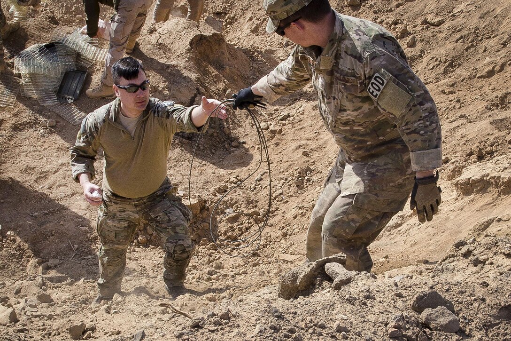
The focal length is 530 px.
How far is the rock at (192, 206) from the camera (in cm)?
617.6
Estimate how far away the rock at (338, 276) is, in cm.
333.8
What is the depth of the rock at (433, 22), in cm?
810.9
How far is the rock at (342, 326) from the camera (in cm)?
277.1
